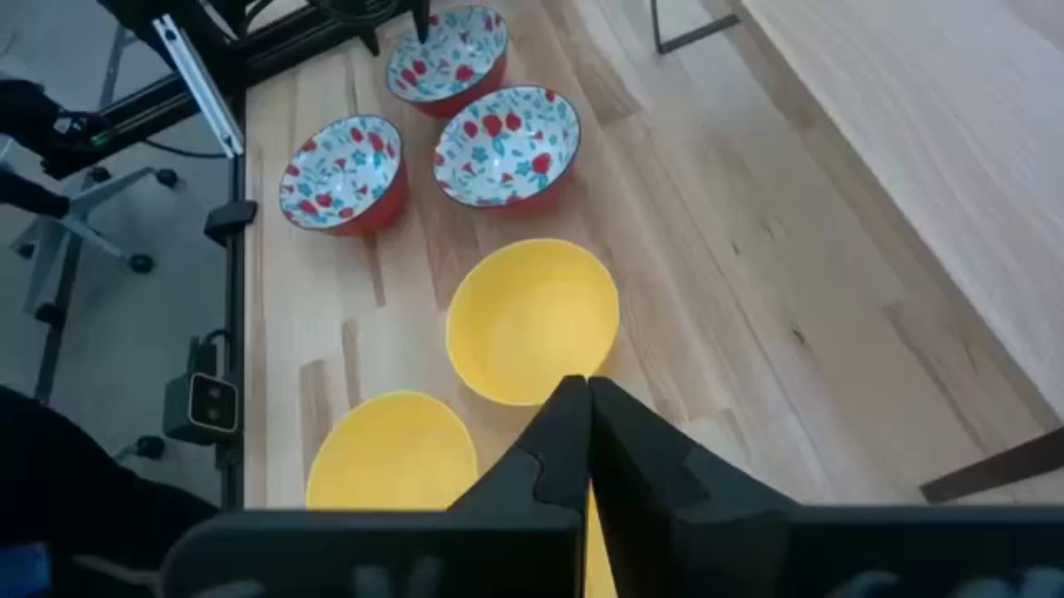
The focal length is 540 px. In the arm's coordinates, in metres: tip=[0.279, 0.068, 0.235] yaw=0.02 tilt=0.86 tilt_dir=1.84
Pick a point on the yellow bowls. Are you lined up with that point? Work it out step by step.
Yellow bowls: pixel (532, 324)
Spot straight below the gripper: (662, 512)
Offset right in the image: about -0.079 m
Offset up in the image: about 0.133 m
Image right, in the arm's axes = (cos(yaw), sin(yaw)) = (cos(0.02), sin(0.02)) = (1.000, 0.020)
Image up, in the arm's axes = (-sin(yaw), cos(yaw)) = (-0.020, 1.000)
Move = offset right * image right + offset up * image up = -0.079 * (1.000, 0.020) + 0.133 * (-0.020, 1.000) = (-0.082, 0.131) m
Target = tip + move = (0.279, 0.068) + (-0.082, 0.131) = (0.197, 0.199) m
Length of the move = sqrt((-0.082)^2 + 0.131^2) = 0.155 m
Lined up (within 0.02 m)? 0.155 >= 0.02, so no
